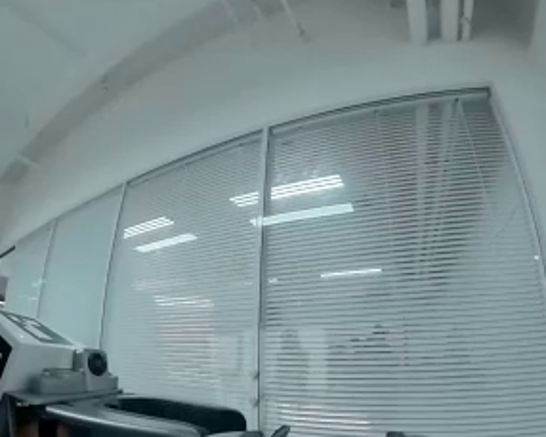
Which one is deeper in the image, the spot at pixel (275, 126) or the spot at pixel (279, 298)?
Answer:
the spot at pixel (275, 126)
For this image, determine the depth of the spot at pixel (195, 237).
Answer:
roughly 150 centimeters
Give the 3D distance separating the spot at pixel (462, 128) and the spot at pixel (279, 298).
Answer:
roughly 109 centimeters
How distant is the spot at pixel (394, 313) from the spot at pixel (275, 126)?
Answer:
roughly 113 centimeters
